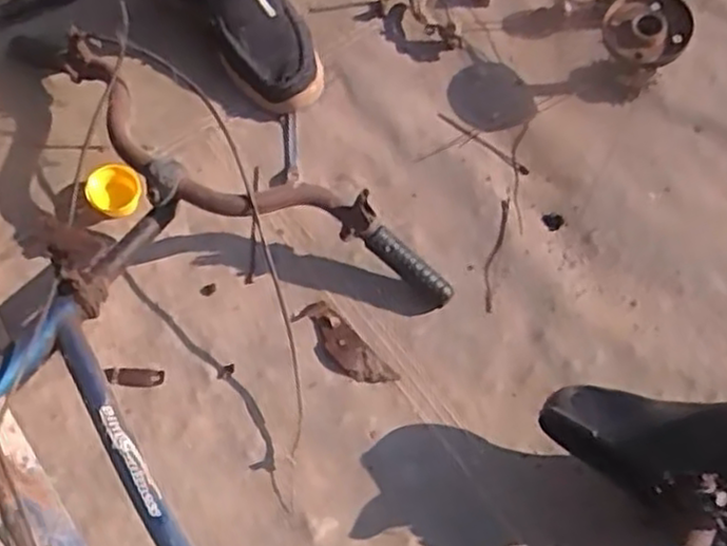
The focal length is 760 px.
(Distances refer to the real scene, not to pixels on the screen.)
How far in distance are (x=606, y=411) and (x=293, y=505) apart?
29.2cm

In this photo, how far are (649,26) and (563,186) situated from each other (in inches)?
7.20

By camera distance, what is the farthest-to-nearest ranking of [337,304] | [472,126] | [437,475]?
[472,126], [337,304], [437,475]

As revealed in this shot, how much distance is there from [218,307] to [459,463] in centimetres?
28.7

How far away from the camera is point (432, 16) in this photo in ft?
2.974

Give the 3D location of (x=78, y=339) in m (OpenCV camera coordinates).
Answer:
(-0.251, 0.060, 0.659)

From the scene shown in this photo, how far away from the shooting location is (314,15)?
927 millimetres

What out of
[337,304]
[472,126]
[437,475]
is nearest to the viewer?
[437,475]

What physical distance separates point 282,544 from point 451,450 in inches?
7.18

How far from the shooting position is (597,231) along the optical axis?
80.2cm

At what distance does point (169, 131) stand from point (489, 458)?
489mm

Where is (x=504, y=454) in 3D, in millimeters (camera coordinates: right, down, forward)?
(135, 176, 717)

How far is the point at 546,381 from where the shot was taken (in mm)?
737

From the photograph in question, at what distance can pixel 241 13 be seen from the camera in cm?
84.5

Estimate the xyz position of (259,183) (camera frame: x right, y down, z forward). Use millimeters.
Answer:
(-113, -94, 829)

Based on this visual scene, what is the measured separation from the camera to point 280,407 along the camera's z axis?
725mm

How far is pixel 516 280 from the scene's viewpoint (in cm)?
78.0

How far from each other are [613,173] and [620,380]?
0.760 ft

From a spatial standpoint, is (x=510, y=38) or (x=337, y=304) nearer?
(x=337, y=304)

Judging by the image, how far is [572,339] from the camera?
0.754 metres

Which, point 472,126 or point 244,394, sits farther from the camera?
point 472,126

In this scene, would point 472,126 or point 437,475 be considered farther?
point 472,126

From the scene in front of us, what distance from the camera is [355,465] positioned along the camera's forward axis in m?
0.710
